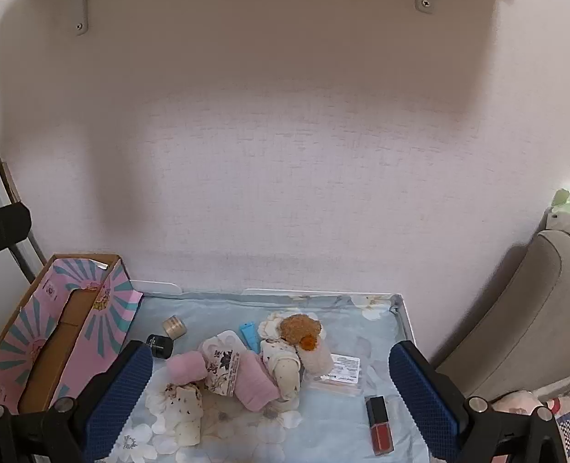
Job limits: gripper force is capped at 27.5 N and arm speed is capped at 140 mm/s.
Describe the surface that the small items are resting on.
They rest on a grey-blue surface with a white flower pattern, set against a pale wall.
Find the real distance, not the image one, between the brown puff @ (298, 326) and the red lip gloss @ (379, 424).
approximately 17.0 cm
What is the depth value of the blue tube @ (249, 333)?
approximately 37.8 cm
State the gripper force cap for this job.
The gripper force is capped at 27.5 N.
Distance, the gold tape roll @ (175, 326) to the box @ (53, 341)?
approximately 22.7 cm
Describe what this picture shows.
A gripper with two dark blue pads faces a cluster of small pink, cream, brown and black items on a flower-patterned surface, with a pink and teal striped box to the left and a plain pale wall behind.
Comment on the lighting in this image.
The lighting is soft and fairly even, with some faint shadows on the wall.
